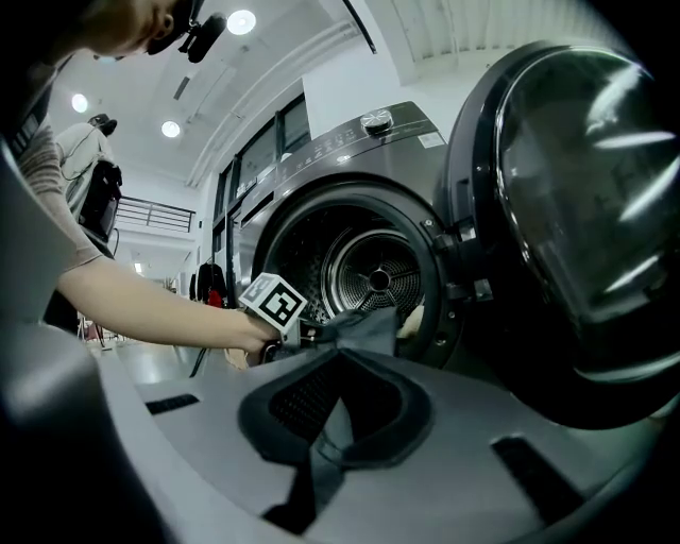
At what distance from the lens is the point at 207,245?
10.686 feet

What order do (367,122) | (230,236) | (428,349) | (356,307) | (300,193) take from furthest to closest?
1. (230,236)
2. (356,307)
3. (300,193)
4. (367,122)
5. (428,349)

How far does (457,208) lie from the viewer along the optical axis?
0.504 feet

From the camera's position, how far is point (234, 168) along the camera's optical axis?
10.617 ft

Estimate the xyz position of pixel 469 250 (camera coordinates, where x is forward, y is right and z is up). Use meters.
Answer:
(0.146, 0.142, 0.021)

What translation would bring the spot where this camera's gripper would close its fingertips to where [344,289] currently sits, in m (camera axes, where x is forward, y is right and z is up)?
(0.702, 0.036, -0.048)

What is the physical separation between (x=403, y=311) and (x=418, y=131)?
64.0 cm

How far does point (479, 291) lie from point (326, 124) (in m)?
2.117

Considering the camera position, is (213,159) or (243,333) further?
(213,159)

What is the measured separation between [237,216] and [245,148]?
2.161 metres

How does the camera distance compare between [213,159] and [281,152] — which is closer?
[281,152]

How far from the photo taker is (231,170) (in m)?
3.510

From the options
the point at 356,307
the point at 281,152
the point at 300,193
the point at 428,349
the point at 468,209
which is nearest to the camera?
the point at 468,209

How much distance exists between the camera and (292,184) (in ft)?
1.128

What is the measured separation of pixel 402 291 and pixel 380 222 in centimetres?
32.7

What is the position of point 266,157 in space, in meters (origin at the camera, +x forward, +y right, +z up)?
(2.673, -1.467, 2.257)

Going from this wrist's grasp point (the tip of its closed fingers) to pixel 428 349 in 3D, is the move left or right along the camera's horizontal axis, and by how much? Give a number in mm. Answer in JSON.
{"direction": "right", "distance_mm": 147}

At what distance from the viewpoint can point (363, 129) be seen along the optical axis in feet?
0.892

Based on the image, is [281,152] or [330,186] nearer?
[330,186]

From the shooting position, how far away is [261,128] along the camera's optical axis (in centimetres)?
283.3

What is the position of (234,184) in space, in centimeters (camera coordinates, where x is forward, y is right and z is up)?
(319.6, -253.2, 206.8)

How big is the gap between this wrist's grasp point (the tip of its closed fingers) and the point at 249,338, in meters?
0.185

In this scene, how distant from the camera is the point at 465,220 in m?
0.148

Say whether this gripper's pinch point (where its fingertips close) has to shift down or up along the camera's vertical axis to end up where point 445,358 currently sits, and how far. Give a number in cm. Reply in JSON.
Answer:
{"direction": "down", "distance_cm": 8.1}

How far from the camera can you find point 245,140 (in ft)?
10.032

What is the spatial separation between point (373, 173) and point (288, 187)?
0.207 m

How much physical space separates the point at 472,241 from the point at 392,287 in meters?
0.573
